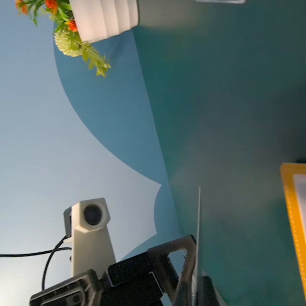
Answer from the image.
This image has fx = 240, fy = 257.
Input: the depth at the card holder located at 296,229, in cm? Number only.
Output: 14.1
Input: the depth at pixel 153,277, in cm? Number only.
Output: 25.6
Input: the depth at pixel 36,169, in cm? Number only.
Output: 65.1
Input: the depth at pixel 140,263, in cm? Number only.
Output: 25.2
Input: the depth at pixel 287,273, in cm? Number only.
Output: 17.6
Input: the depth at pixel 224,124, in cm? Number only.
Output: 22.5
